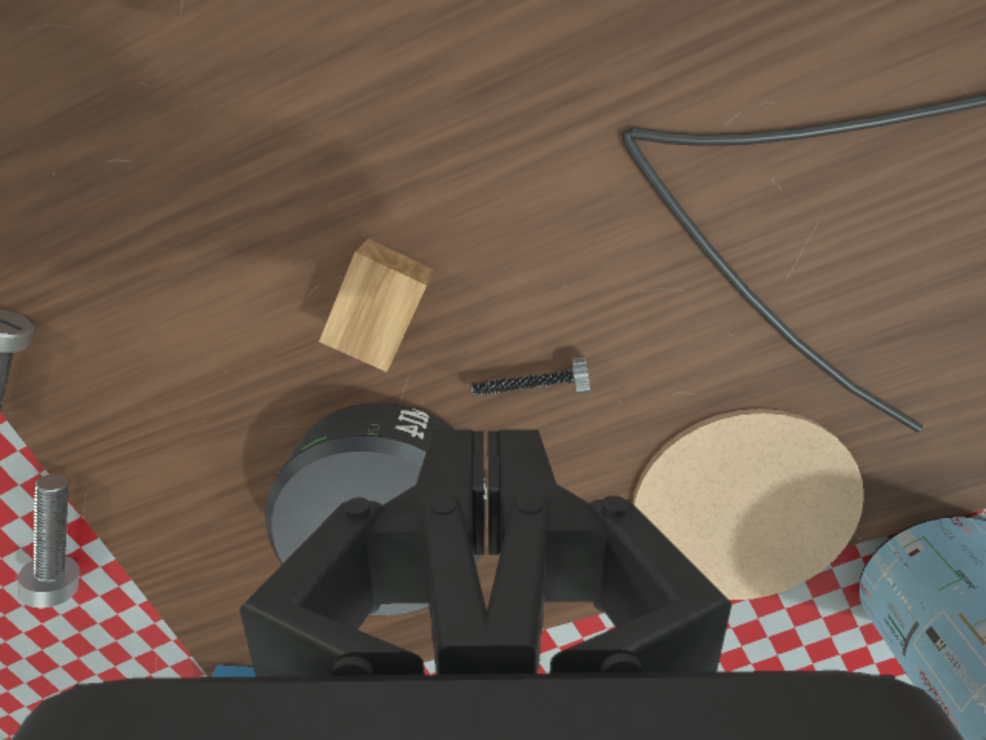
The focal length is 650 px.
Input: Work out how far the gripper fingertips are from pixel (660, 312). Give it in meters. Round it.
Output: 0.12 m
Input: how much left or right till im lined up with the coaster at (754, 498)
Give it in meters. Round it.
Output: right: 0.11 m
Input: Estimate how much forward motion is left before the fingertips draw level with the coaster. Give it in meters. Round it.
Output: 0.09 m
Input: how far sideways is the bolt at (51, 560) from the tool tip
Give it in meters. Round it.
Output: left: 0.19 m
Input: What is the separation between the fingertips and pixel (840, 643), in meters? Round it.
Output: 0.25 m
Input: how far ahead of the gripper tips is the block at (375, 304) along its axis
Give it in meters. Round it.
Output: 0.09 m
